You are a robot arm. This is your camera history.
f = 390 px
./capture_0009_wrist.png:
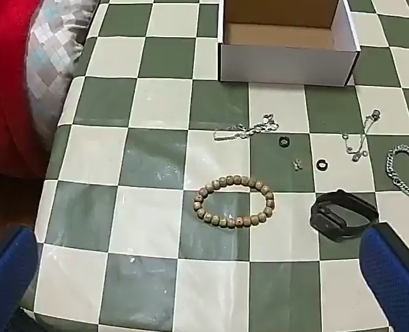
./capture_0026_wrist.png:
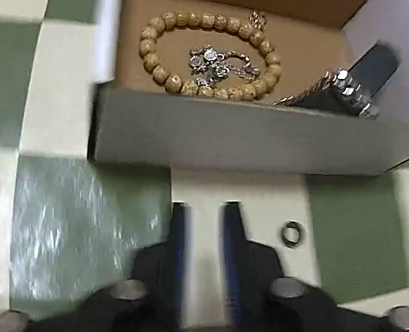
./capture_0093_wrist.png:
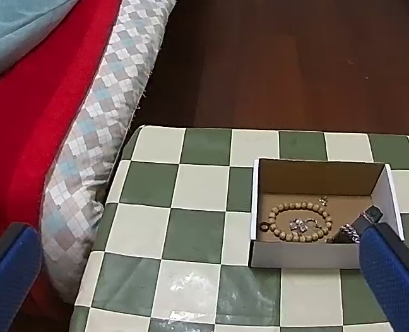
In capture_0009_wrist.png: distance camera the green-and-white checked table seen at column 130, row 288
392 mm.

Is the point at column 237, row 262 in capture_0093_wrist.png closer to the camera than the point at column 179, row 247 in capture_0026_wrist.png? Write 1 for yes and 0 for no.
0

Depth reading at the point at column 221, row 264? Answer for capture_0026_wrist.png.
186 mm.

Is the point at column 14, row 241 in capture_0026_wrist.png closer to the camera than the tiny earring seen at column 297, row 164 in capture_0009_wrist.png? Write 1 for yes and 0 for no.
1

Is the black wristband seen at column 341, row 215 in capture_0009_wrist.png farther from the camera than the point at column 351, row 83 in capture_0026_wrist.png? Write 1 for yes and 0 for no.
1

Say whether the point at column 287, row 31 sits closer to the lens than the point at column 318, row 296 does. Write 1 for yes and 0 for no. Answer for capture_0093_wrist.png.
0

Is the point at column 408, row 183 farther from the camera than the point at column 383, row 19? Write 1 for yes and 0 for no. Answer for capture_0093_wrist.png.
0

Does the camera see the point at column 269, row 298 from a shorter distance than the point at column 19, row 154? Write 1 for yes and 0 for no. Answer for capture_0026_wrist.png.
1

